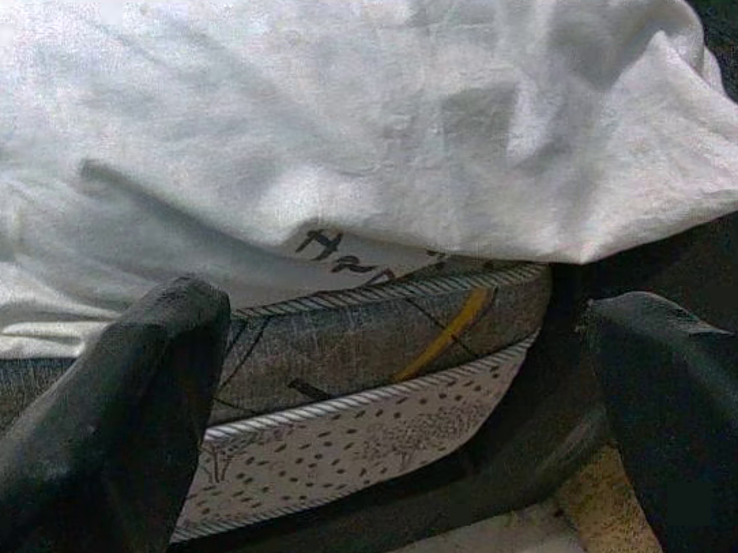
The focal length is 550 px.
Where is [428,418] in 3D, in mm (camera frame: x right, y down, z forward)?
(41, 99, 384)

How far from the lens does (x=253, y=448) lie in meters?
0.320

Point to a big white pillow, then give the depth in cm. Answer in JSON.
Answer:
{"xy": [335, 111], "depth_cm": 19.6}

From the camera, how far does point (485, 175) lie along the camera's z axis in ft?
0.710

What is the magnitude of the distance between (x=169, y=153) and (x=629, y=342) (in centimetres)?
15.9

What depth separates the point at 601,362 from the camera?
0.326 ft

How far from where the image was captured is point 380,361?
12.12 inches

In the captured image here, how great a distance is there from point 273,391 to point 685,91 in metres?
0.227

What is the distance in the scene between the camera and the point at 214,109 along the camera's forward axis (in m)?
0.190

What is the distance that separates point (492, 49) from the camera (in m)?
0.205

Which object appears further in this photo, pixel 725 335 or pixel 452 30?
pixel 452 30

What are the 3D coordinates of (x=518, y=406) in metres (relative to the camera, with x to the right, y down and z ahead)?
(0.121, 0.106, 0.450)

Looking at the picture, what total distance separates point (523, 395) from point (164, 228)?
331 mm

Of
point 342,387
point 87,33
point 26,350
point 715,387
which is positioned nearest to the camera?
point 715,387

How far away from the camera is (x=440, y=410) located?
15.04 inches

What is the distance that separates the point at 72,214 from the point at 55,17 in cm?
6.7

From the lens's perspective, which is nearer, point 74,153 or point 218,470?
point 74,153

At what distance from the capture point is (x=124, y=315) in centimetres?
7.7
